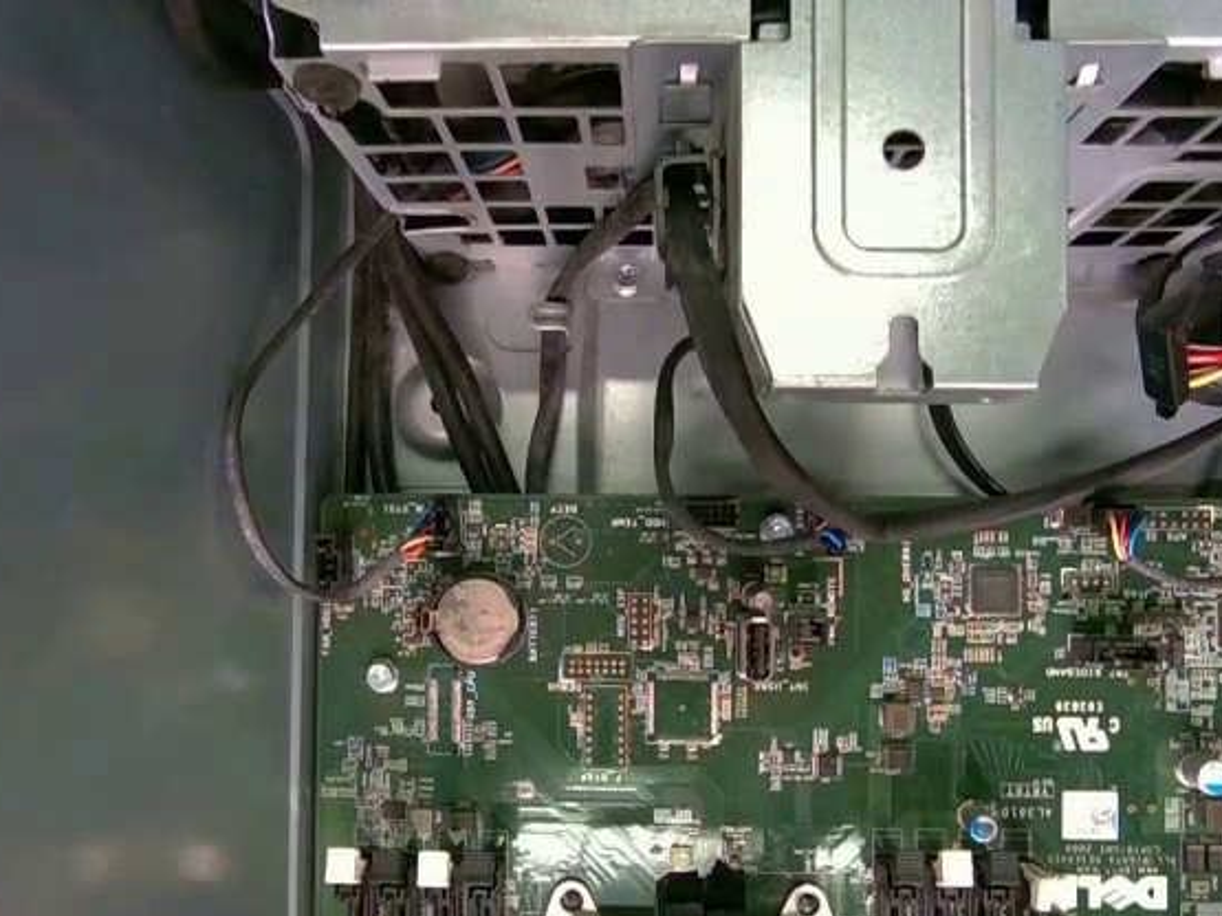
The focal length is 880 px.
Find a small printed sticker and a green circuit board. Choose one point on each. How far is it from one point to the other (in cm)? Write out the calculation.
Small printed sticker: at (1088, 809), depth ≈ 20.4 cm
Green circuit board: at (795, 721), depth ≈ 20.7 cm
Gap in the image plane ≈ 7.2 cm
Depth gap = 20.7 − 20.4 = 0.3 cm
Straight-line distance = √(gap in the image plane² + depth gap²) = √(7.2² + 0.3²) = 7.2 cm
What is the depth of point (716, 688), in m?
0.208
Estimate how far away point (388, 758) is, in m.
0.209
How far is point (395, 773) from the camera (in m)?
0.209
